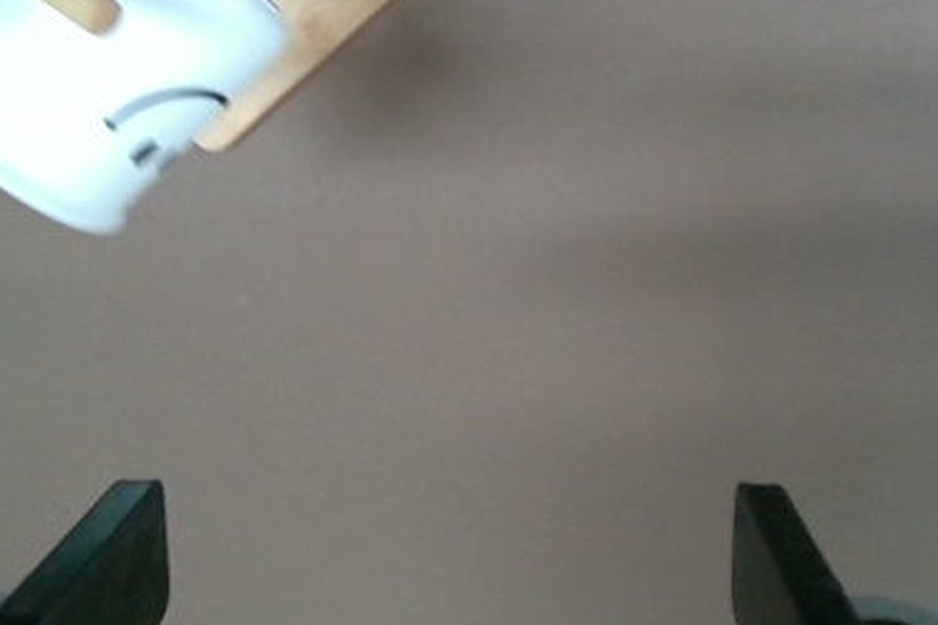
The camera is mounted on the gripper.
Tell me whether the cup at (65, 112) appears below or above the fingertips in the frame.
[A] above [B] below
A
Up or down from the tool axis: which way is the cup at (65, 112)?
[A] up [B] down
A
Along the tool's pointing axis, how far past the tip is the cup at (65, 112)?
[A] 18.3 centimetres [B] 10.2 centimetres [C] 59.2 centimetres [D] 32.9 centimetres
B
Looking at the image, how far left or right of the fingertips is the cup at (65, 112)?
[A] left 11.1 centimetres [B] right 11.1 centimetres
A
